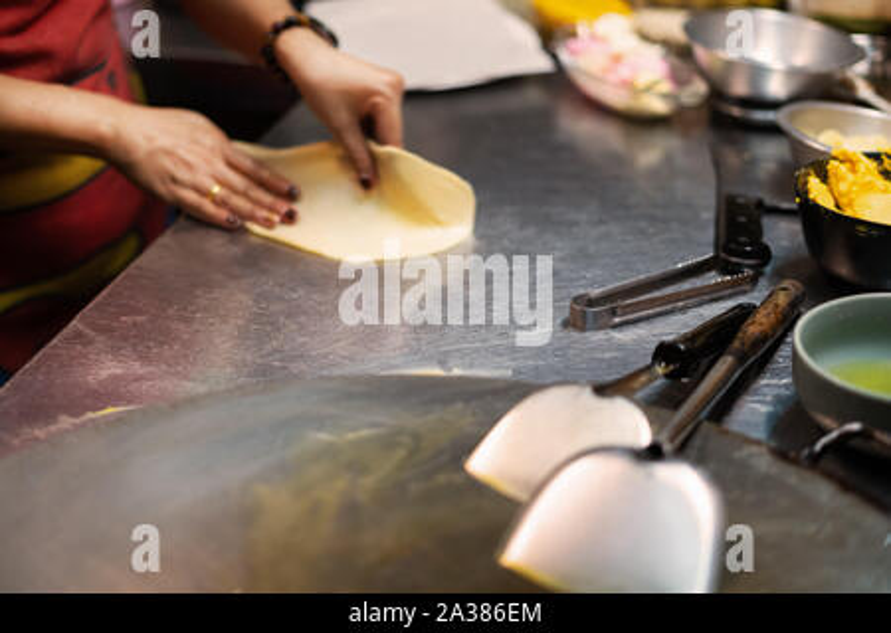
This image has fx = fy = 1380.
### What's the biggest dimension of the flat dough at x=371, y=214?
22 centimeters

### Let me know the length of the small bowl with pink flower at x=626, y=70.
17 centimeters

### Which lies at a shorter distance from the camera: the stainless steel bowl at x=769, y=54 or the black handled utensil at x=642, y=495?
The black handled utensil

